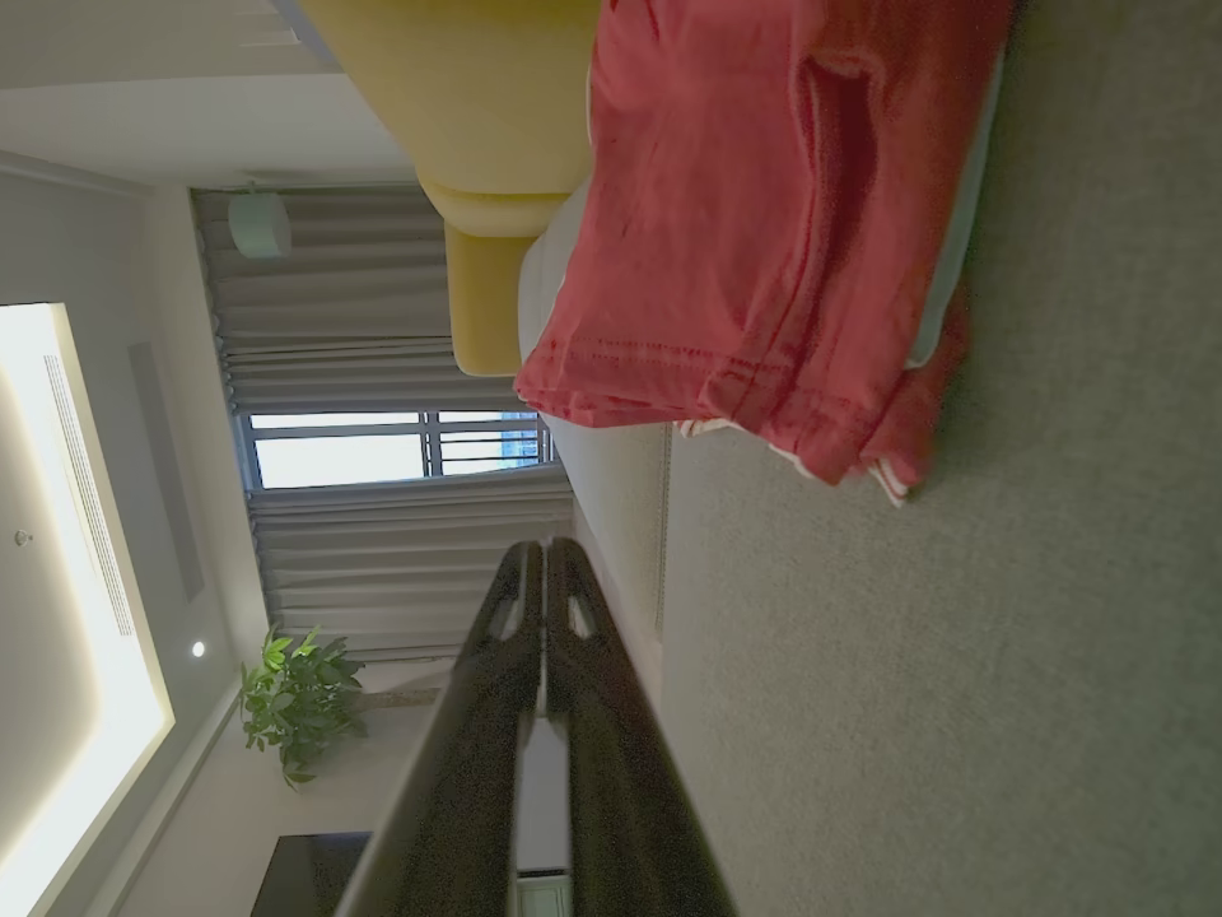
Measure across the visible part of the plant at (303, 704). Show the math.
Actual size ≈ 74.5 cm
Endpoints: (301, 641), (306, 781)
Size in the image = √((306 − 301)² + (781 − 641)²) = 140 px
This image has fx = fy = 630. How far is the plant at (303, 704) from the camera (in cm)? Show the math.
Distance from the camera = focal length × actual size ÷ size in the image = 630 × 74.5 ÷ 140 = 335.2 cm
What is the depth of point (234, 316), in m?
3.514
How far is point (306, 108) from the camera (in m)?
1.816
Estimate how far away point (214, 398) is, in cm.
357.1
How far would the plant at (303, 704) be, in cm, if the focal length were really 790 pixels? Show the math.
Distance from the camera = focal length × actual size ÷ size in the image = 790 × 74.5 ÷ 140 = 420.4 cm
